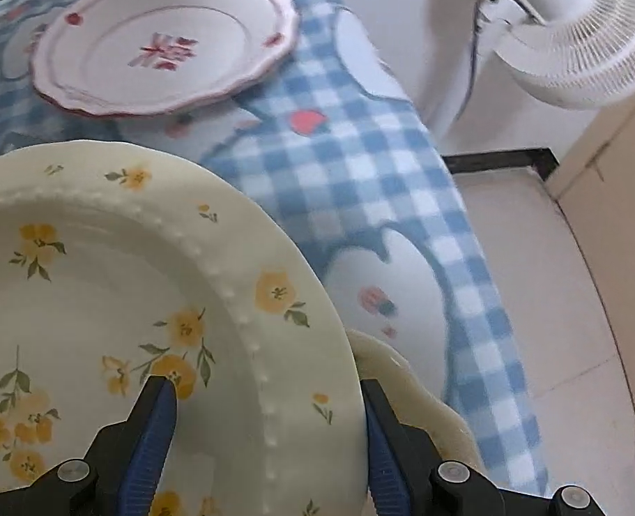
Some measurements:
Prompt: Of pixel <8, 494> and pixel <263, 143>, which sits deeper in the scene?
Response: pixel <263, 143>

Prompt: Of pixel <433, 117> and pixel <390, 167>, which sits deeper in the scene?
Response: pixel <433, 117>

Prompt: Of pixel <106, 378> and pixel <224, 115>, which sits deeper in the scene?
Response: pixel <224, 115>

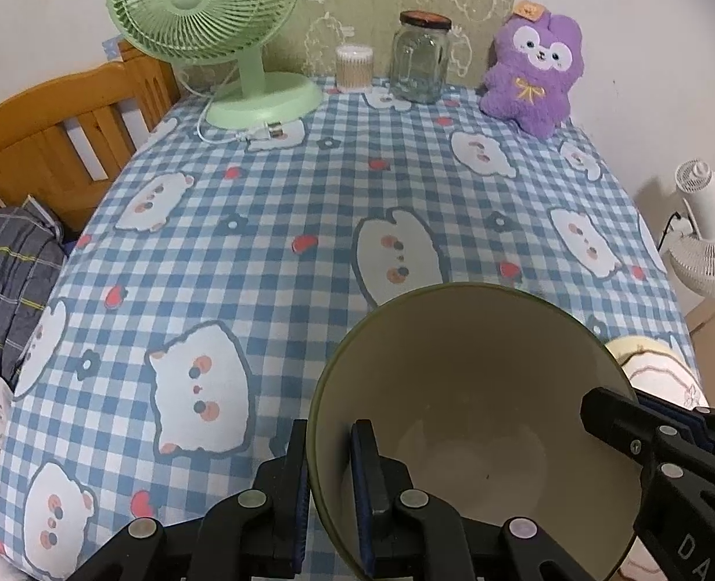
Prompt: Of pixel <502, 204> and pixel <33, 433>, which sits deeper in the scene?
Response: pixel <502, 204>

Prompt: Of pixel <478, 431> and pixel <262, 488>, which sits deeper in the scene?
Response: pixel <478, 431>

Prompt: Of pixel <257, 430> and pixel <500, 458>, which sits deeper in the scene?
Response: pixel <257, 430>

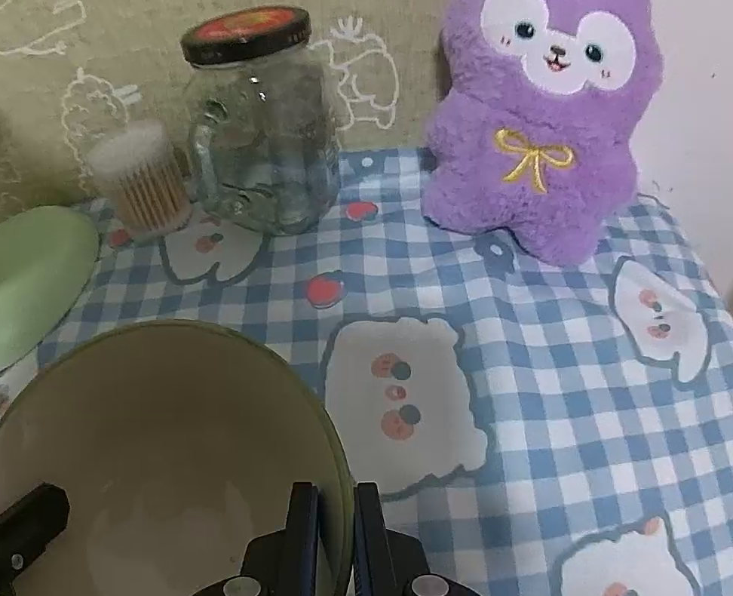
Prompt: Of pixel <179, 272> and pixel <481, 563>, which sits deeper in the scene?
Response: pixel <179, 272>

Prompt: Of pixel <17, 427> and pixel <344, 404>, which sits deeper in the scene?
Response: pixel <344, 404>

Prompt: Of pixel <420, 382> and pixel <189, 248>, which sits deeper in the scene?
Response: pixel <189, 248>

